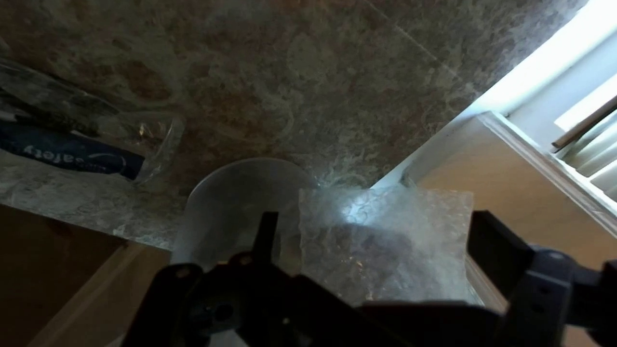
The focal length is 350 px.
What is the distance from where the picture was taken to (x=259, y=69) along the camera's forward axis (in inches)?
12.66

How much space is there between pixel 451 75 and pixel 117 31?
324mm

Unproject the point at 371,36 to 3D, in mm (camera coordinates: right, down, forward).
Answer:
(58, -131, 332)

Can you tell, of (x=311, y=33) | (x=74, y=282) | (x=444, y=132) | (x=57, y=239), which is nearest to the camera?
(x=311, y=33)

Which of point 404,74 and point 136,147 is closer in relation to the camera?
point 136,147

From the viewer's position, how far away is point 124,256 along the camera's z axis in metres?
1.147

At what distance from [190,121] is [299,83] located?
111mm

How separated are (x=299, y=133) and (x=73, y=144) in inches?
8.18

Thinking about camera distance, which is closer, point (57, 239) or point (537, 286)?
point (537, 286)

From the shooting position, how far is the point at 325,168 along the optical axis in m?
0.434

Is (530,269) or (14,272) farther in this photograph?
(14,272)

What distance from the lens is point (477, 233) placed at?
15.3 cm

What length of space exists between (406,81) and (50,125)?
0.321 metres

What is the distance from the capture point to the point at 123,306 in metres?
1.071

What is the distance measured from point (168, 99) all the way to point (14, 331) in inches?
59.45

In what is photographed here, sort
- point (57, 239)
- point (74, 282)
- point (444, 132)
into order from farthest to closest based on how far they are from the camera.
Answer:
1. point (74, 282)
2. point (57, 239)
3. point (444, 132)

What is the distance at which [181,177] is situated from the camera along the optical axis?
37.9 cm

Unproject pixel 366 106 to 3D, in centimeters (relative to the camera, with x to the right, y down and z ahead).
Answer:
(6.1, -7.7, 38.6)

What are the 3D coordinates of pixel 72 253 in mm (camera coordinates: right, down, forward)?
(-763, 248, 1133)

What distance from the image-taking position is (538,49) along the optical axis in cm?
40.4

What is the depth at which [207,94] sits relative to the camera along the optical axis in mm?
325

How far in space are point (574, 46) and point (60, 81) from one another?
584 mm

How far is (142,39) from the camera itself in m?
0.275
